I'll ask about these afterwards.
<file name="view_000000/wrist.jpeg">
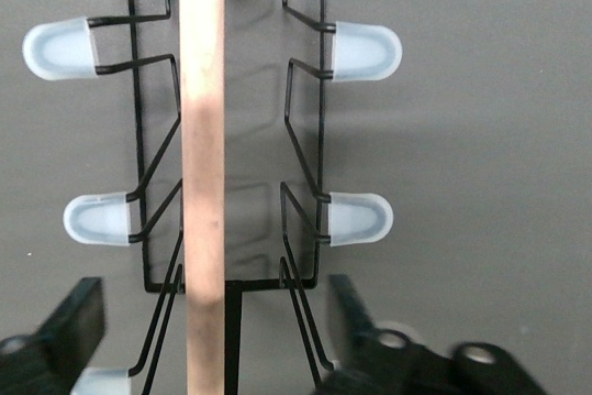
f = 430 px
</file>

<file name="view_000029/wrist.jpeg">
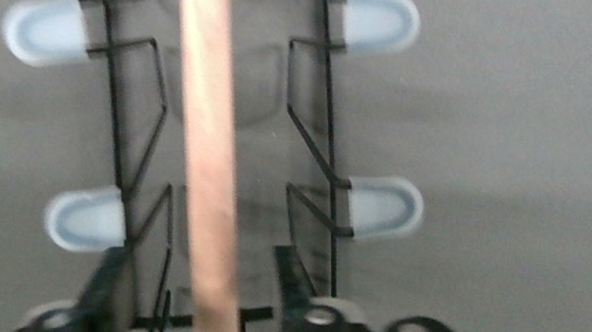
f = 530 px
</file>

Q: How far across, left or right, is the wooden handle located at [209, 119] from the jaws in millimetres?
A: right 3 mm
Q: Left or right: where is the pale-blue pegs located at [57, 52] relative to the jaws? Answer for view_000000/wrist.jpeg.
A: left
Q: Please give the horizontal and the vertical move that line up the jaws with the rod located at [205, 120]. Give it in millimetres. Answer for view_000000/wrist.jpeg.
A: left 1 mm, then up 73 mm
